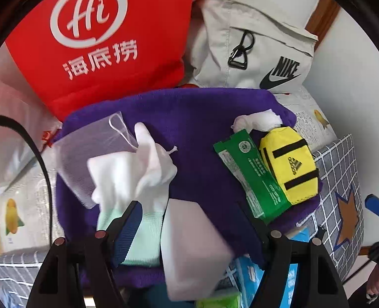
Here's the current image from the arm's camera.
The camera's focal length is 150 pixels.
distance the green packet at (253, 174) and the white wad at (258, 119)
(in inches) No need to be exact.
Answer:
Around 3 inches.
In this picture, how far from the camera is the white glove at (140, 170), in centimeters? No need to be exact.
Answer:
Around 13 centimeters.
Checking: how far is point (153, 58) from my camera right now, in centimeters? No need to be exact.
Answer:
Around 16 centimeters.
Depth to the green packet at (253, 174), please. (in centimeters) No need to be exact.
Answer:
Around 18 centimeters.
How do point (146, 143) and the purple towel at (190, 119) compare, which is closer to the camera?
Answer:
Point (146, 143).
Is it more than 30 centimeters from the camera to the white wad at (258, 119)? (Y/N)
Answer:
N.
